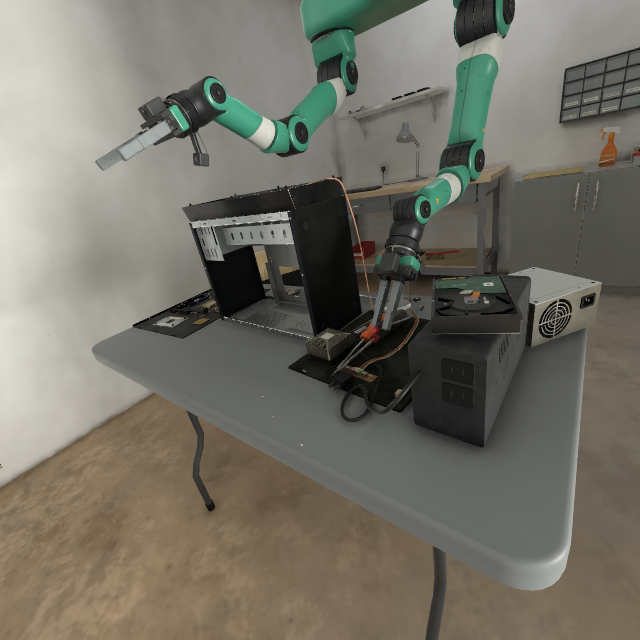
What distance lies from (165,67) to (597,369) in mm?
2898

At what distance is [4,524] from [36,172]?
1.59 m

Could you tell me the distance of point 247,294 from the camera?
106.8 centimetres

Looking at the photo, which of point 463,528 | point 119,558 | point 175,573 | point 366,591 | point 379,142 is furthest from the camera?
point 379,142

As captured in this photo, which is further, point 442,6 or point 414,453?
point 442,6

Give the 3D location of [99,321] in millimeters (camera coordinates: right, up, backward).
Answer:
(-1250, -9, -1829)

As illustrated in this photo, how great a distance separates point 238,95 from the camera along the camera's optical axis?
7.700ft

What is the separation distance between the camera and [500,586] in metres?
0.88

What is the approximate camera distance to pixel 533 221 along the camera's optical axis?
223.3cm

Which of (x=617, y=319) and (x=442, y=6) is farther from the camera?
(x=442, y=6)

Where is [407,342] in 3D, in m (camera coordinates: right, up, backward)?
(0.185, -0.048, -0.682)

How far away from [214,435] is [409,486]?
146.0cm

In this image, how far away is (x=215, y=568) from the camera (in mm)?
1057

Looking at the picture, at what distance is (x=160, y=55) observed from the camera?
1.91 m

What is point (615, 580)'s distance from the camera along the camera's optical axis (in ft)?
2.78

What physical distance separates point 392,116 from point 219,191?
172.0cm

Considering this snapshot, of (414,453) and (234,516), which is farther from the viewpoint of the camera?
(234,516)

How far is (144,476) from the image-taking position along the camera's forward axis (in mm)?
1477

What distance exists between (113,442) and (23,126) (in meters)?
1.60

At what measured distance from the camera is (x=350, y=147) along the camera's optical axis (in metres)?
3.23

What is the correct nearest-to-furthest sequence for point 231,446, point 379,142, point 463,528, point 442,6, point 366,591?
point 463,528, point 366,591, point 231,446, point 442,6, point 379,142

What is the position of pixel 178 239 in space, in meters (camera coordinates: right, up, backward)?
(-0.933, 0.531, -2.128)

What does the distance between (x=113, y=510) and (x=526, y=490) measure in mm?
1581
